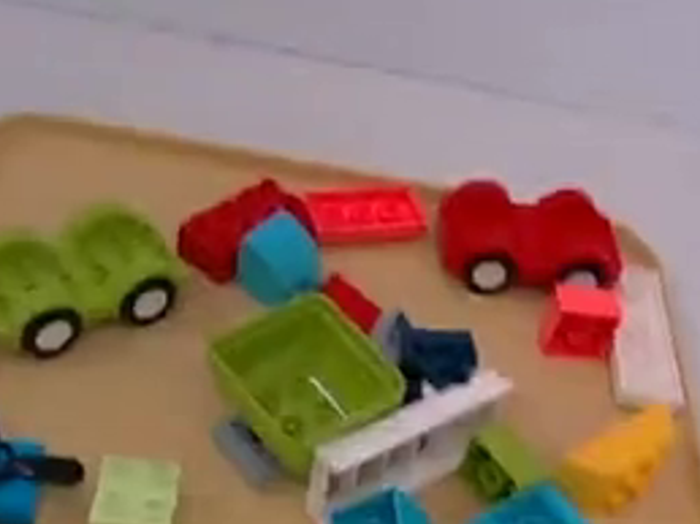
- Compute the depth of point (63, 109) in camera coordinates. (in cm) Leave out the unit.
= 61.6
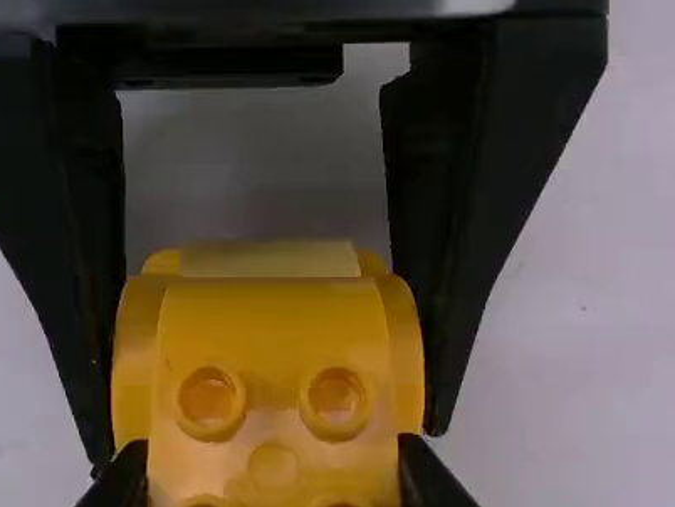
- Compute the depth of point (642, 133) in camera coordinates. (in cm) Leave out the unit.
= 17.9
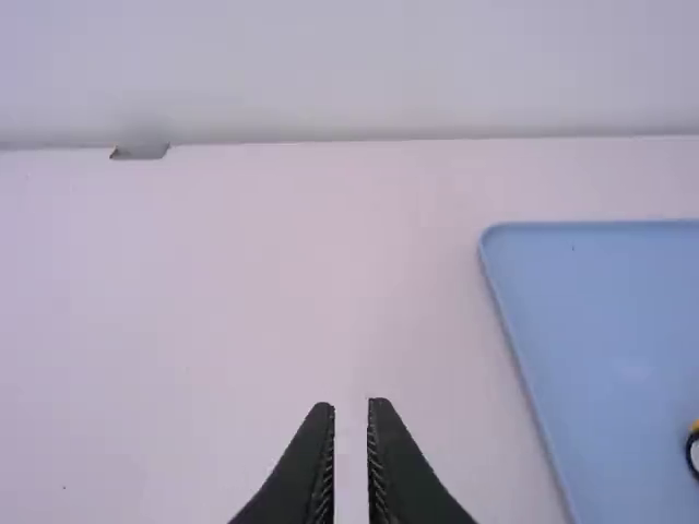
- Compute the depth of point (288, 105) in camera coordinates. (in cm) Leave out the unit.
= 51.8
